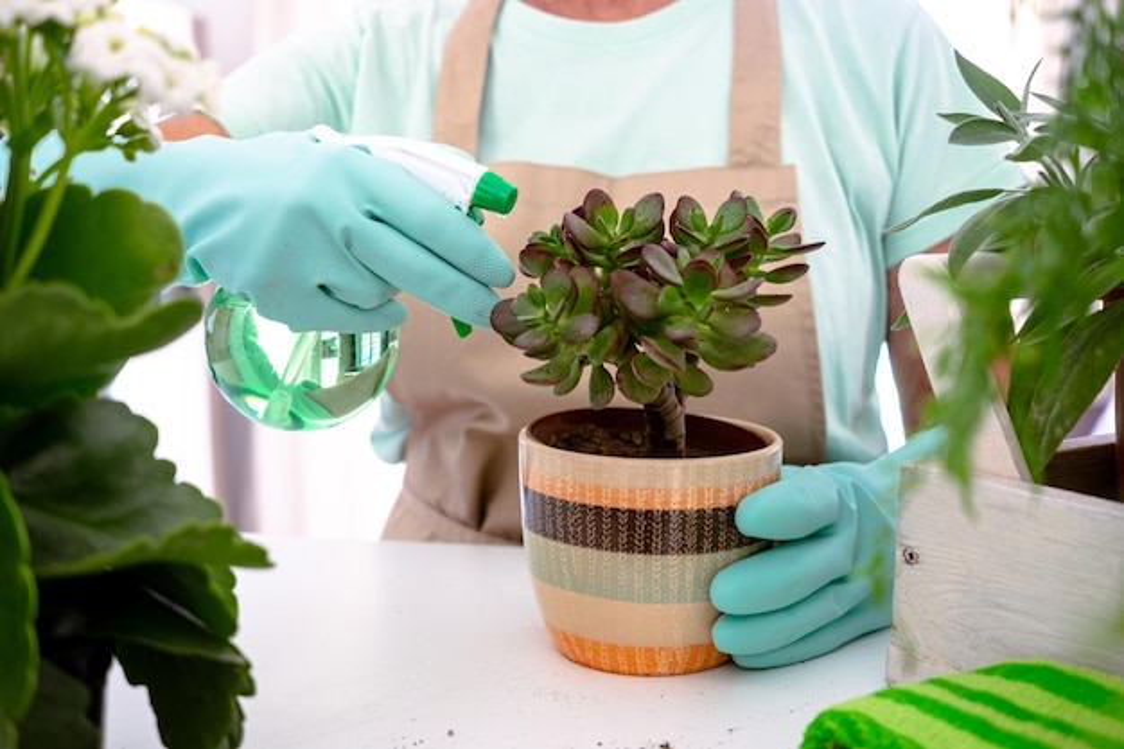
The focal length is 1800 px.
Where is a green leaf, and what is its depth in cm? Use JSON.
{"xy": [112, 248], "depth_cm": 63.0}
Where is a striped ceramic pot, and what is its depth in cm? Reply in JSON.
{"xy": [638, 541], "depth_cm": 82.3}
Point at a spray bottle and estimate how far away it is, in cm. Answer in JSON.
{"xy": [329, 356], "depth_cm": 95.6}
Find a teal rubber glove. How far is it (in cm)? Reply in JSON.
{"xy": [311, 230], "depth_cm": 92.1}
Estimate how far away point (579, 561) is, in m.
0.838
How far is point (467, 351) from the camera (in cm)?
120.3
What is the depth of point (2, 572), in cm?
58.2
